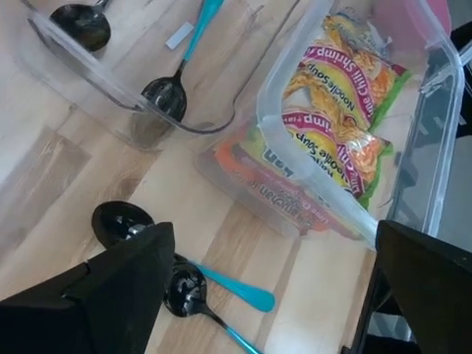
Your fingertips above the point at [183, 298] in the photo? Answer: yes
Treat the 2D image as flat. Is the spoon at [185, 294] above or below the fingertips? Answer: below
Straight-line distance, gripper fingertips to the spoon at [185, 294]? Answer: ~7.3 in
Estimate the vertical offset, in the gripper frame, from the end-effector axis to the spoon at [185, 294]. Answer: 4.9 in down
